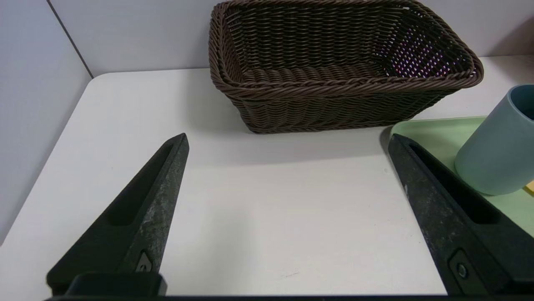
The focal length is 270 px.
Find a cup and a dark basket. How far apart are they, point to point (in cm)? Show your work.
Cup: pixel (498, 146), depth ≈ 25.4 cm
Dark basket: pixel (333, 83), depth ≈ 26.4 cm
Offset across the image ≈ 16.8 cm
Depth offset = 26.4 − 25.4 = 1.0 cm
Straight-line distance = √(offset across the image² + depth offset²) = √(16.8² + 1.0²) = 16.8 cm
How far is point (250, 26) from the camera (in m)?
0.38
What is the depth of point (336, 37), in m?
0.41
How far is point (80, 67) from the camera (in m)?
0.41
